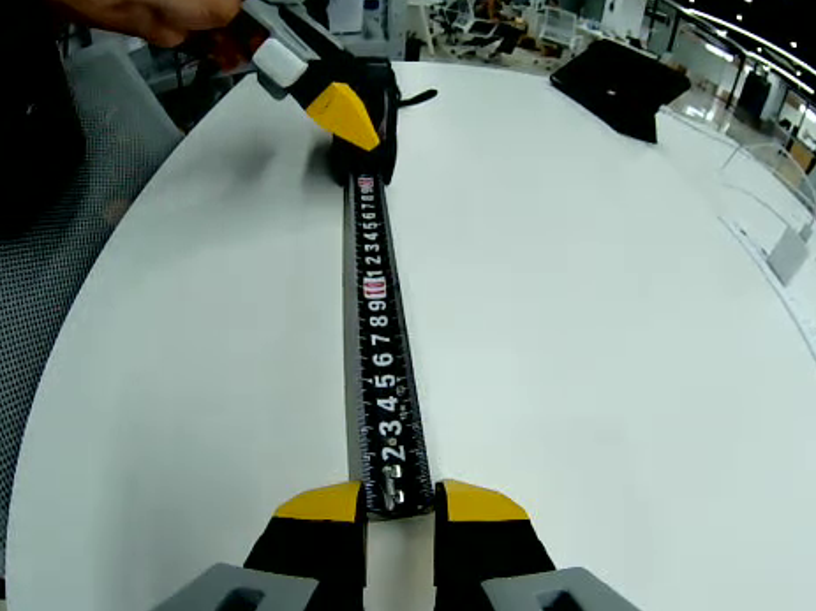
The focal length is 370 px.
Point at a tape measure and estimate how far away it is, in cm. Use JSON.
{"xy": [381, 377], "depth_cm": 14.4}
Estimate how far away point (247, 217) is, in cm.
23.1
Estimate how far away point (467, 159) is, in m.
0.297
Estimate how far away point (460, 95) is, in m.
0.422
